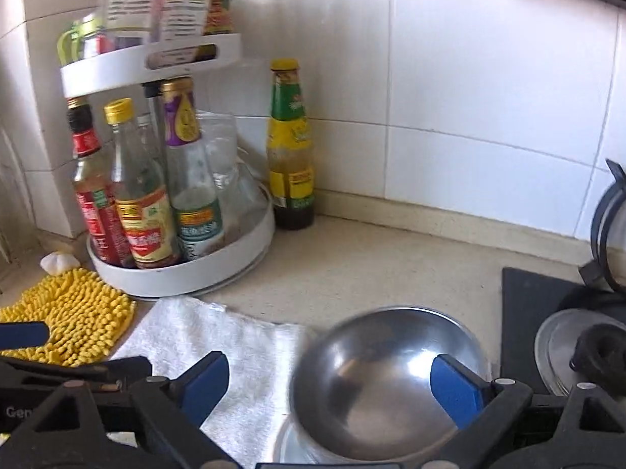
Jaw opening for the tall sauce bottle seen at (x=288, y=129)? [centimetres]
6.5 centimetres
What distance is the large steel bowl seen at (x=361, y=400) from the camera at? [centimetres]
22.3 centimetres
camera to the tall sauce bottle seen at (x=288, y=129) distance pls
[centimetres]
50.4 centimetres
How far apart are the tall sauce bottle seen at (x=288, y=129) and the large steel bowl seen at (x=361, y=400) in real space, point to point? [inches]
15.9 inches
